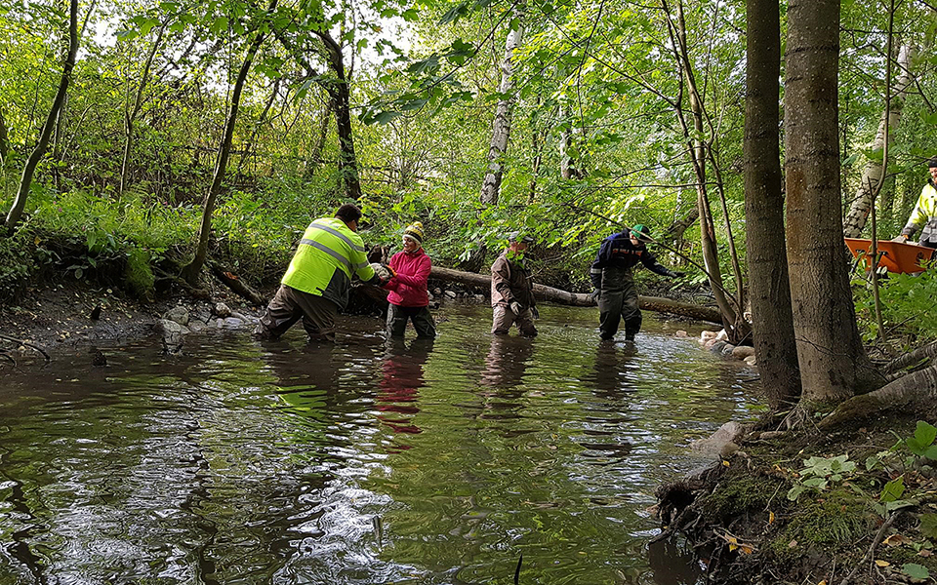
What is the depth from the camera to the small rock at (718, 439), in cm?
412.9
